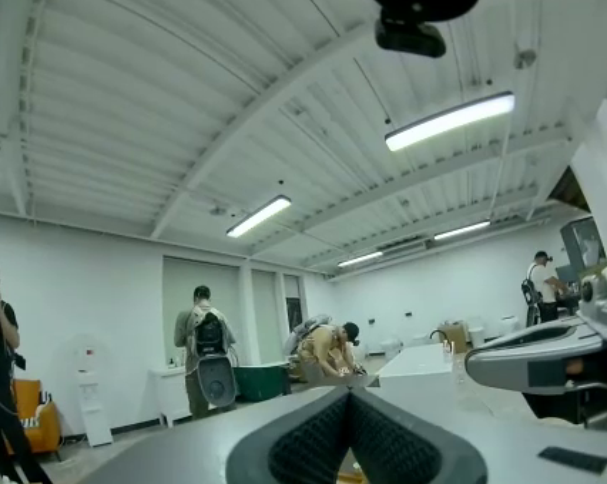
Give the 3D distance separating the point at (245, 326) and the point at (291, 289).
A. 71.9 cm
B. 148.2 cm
B. 148.2 cm
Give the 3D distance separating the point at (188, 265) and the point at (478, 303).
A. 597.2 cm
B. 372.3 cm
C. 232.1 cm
A. 597.2 cm
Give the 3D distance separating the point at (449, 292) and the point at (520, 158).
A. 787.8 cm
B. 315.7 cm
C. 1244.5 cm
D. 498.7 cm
B. 315.7 cm
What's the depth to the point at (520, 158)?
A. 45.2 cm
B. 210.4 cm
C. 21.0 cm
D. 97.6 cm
B. 210.4 cm
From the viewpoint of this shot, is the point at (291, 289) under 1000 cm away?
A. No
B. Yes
B. Yes
